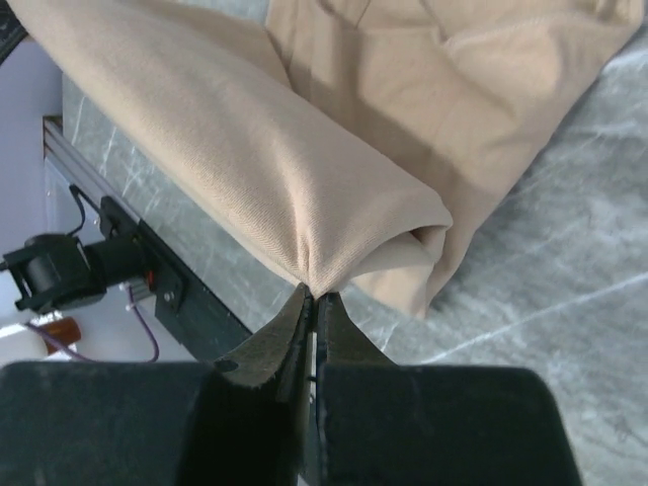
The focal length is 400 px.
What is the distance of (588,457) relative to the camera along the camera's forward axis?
0.27m

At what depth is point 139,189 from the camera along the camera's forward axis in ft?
1.70

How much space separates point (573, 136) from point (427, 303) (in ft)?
0.45

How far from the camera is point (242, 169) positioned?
0.494 feet

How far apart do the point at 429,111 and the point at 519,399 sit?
0.25m

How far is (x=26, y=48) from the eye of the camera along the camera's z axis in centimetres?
55.6

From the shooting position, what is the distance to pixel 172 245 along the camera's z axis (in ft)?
1.67

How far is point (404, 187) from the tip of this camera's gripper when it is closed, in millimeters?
56

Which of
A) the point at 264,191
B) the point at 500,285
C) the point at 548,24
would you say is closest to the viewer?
the point at 264,191

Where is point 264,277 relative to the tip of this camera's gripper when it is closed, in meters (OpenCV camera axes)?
(-0.065, 0.020, 0.266)

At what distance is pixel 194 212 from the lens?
0.46m

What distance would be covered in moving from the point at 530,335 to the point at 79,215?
681 millimetres

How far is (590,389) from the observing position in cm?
25.3

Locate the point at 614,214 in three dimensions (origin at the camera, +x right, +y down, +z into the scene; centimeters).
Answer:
(15.8, -1.5, 22.0)

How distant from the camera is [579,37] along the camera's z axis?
0.638ft

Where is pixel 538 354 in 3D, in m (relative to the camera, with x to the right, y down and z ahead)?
(0.139, 0.077, 0.267)

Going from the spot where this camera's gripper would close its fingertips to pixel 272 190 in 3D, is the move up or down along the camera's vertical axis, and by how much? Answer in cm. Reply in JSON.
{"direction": "up", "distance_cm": 3.7}

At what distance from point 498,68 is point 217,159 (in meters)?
0.16

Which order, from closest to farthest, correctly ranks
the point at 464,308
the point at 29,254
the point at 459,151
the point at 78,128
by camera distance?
the point at 459,151
the point at 464,308
the point at 29,254
the point at 78,128

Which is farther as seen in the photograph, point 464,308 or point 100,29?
point 464,308

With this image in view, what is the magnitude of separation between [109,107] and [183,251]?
13.39 inches

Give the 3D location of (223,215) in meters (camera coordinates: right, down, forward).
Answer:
(-0.041, -0.010, 0.151)

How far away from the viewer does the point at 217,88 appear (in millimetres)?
169

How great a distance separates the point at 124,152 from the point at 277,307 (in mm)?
300

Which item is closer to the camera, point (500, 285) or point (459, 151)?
point (459, 151)

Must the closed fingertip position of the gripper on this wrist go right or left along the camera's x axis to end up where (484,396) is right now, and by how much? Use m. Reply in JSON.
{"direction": "right", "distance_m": 0.018}

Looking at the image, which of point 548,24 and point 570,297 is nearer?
point 548,24
